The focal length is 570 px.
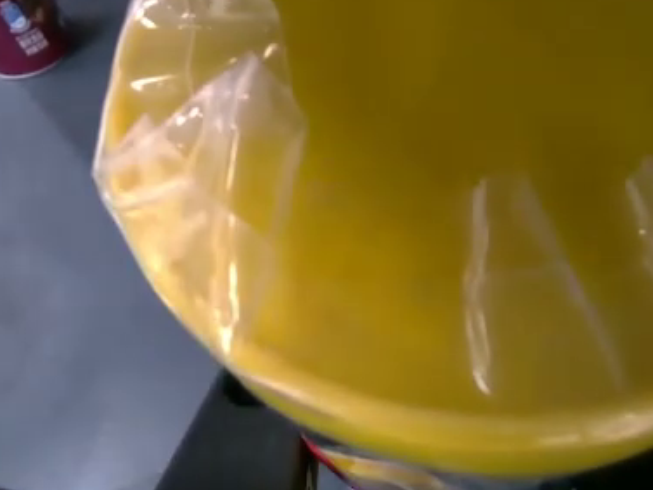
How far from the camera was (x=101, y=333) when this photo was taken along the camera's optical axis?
29.9 cm

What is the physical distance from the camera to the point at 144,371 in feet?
0.931

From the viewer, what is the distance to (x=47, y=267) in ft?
1.072

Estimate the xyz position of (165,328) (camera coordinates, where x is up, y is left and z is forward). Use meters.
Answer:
(-0.042, 0.080, 0.295)

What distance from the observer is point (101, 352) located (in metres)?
0.292

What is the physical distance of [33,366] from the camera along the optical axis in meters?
0.293

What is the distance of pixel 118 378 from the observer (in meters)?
0.283

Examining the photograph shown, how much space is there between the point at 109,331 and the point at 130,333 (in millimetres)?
11

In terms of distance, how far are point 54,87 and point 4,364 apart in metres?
0.206

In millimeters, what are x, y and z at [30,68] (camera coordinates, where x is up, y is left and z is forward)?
(121, 202, 412)

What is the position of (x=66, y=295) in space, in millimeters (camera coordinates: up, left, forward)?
(-27, 137, 315)

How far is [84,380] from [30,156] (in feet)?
0.547

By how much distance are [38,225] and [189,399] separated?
0.493 feet

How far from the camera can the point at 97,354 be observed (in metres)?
0.292

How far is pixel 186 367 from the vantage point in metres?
0.281

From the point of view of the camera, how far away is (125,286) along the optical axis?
1.025ft
